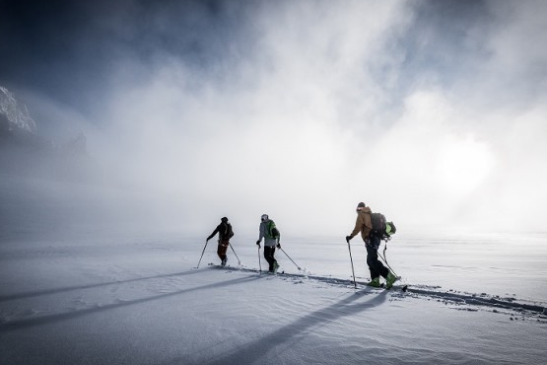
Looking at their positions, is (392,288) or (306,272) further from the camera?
(306,272)

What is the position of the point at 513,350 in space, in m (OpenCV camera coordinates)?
(3.37, 2.37, 4.02)

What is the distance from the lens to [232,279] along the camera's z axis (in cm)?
992

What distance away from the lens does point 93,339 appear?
4.18 metres

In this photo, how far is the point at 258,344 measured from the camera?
4.16m

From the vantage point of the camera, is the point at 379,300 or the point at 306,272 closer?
the point at 379,300

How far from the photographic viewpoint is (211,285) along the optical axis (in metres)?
8.80

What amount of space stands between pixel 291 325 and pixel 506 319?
4163mm

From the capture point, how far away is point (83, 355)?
11.9 ft

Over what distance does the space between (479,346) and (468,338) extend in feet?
1.06

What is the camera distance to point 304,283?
30.1ft

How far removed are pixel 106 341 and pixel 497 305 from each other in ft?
26.6

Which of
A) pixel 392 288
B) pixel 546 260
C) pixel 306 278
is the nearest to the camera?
pixel 392 288

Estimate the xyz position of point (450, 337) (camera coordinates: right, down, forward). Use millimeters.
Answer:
(2821, 2498, 4510)

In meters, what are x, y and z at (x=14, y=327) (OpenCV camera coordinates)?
(-4.71, 2.63, 4.66)

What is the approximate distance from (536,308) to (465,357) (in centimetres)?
381

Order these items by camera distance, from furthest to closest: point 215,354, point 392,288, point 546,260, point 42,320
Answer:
point 546,260 → point 392,288 → point 42,320 → point 215,354

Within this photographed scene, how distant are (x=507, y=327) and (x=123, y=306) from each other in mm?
7700

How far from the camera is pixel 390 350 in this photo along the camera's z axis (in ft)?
13.2

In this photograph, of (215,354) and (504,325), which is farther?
(504,325)

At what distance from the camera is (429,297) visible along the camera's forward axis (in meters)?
7.28

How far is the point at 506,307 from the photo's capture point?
6.36 m

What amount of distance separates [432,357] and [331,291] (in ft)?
14.2
